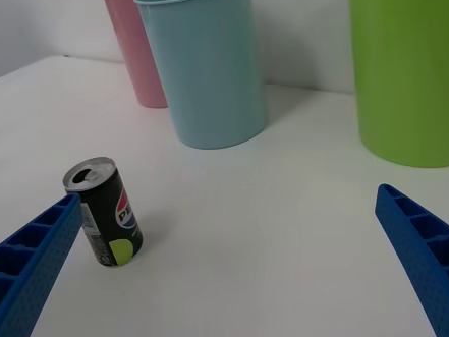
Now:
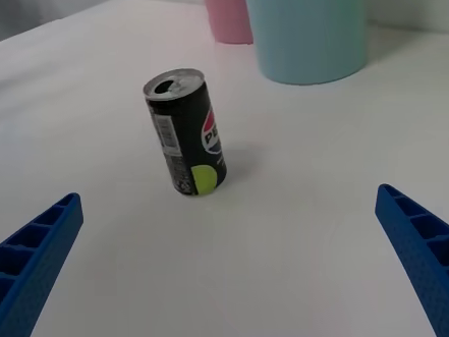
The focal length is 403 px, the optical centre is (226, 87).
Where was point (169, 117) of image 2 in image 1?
[86, 204]
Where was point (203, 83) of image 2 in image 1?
[115, 171]
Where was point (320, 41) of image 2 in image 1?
[222, 112]
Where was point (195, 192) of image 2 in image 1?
[115, 263]
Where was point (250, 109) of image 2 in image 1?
[166, 176]
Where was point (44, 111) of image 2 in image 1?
out of view
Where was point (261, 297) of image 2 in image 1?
out of view
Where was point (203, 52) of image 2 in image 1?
[127, 117]
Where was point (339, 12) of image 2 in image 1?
[236, 88]
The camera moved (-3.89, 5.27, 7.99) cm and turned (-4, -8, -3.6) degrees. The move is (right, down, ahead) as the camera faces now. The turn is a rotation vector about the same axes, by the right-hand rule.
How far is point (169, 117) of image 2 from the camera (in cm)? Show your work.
Match in image 1: (86, 204)
Lens distortion: small
With the camera's turn undone = (86, 204) rotated by (4, 8, 3.6) degrees = (143, 163)
Disparity in y = 163 − 117 = 46 px
Pixels from centre = 163 − 87 = 76 px
Depth = (focal length × move down − pixels from centre × move ahead) ÷ disparity = (403 × 5.27 − 76 × 7.99) ÷ 46 = (2123.81 − 607.24) ÷ 46 = 1516.57 ÷ 46 = 33.0 cm
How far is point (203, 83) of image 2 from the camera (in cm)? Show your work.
Match in image 1: (115, 171)
Lens distortion: small
With the camera's turn undone = (115, 171) rotated by (4, 8, 3.6) degrees = (171, 135)
Disparity in y = 135 − 83 = 52 px
Pixels from centre = 135 − 87 = 48 px
Depth = (focal length × move down − pixels from centre × move ahead) ÷ disparity = (403 × 5.27 − 48 × 7.99) ÷ 52 = (2123.81 − 383.52) ÷ 52 = 1740.29 ÷ 52 = 33.5 cm
